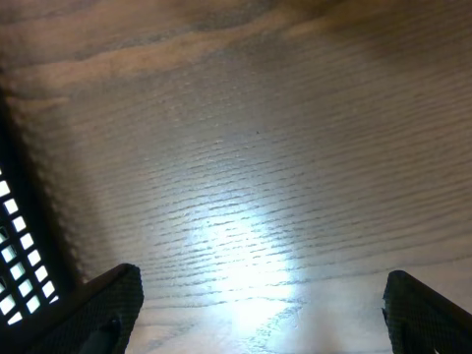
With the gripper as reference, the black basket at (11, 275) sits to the left.
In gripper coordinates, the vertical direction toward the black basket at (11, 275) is down.
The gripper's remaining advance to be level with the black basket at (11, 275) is 7.2 centimetres.
